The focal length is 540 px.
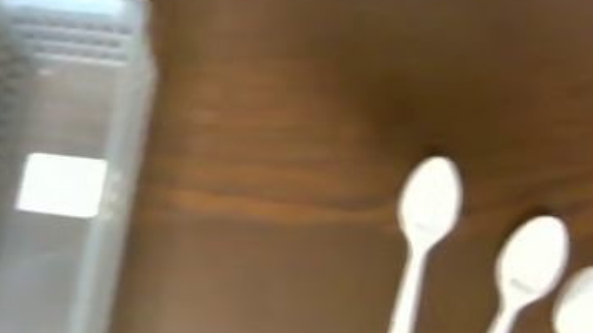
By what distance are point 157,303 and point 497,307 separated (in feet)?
0.79

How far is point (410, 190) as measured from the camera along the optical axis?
1.342ft

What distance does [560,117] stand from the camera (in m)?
0.43

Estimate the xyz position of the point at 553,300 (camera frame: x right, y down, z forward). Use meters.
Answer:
(0.178, 0.094, 0.398)

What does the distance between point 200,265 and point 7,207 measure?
155mm

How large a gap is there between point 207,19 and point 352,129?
0.15 meters

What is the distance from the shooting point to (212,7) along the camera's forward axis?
44.7cm

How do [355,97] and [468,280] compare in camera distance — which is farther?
[355,97]

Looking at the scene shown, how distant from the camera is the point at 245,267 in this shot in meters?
0.39

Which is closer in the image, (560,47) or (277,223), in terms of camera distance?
(277,223)

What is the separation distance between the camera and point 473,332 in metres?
0.39

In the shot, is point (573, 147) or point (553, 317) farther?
point (573, 147)

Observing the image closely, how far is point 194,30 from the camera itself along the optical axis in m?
0.44

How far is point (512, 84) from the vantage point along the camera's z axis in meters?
0.44

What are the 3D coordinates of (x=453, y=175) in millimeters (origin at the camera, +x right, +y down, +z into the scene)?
(112, 7, 408)

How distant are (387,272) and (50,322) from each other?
0.25 metres

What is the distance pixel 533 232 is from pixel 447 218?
58 millimetres

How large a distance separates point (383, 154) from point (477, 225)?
84 mm

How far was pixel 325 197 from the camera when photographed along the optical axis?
0.41 meters

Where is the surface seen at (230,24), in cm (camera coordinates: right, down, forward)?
(-5.5, -11.6, 44.4)

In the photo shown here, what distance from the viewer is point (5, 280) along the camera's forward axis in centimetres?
37.3
